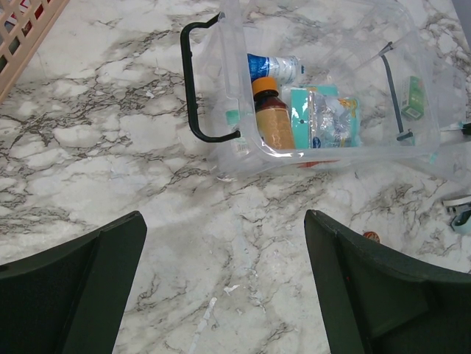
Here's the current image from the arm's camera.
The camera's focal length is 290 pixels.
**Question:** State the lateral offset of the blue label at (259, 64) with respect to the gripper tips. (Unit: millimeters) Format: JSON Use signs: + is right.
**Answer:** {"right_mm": 33}

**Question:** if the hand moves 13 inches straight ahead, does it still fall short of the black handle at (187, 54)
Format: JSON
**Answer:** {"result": false}

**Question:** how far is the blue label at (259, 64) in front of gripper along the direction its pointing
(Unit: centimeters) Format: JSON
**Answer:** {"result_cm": 22.6}

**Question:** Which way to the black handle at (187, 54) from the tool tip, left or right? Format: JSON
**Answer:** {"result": "left"}

